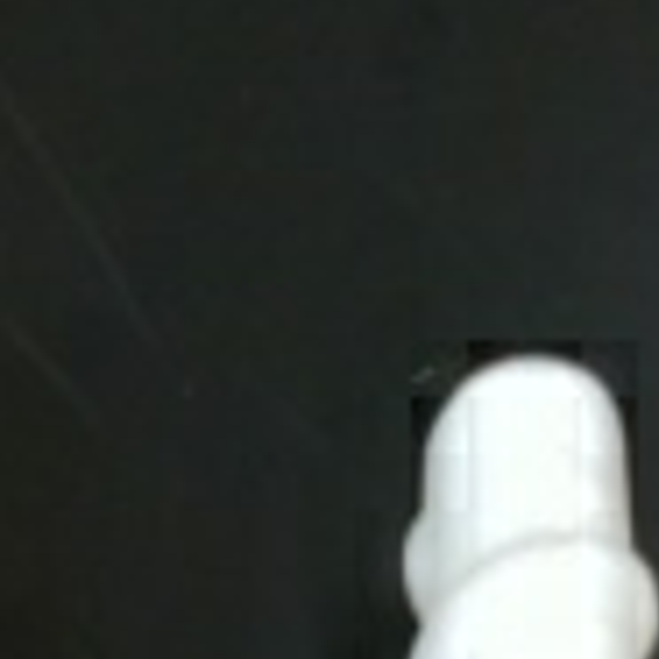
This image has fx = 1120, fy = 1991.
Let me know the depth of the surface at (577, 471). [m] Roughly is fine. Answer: 0.10 metres.
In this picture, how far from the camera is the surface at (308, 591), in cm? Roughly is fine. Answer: 12 centimetres.
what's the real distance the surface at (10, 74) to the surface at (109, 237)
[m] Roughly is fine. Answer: 0.02 metres.
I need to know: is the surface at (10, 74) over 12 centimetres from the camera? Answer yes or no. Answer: Yes.
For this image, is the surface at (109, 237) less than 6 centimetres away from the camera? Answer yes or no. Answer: No.
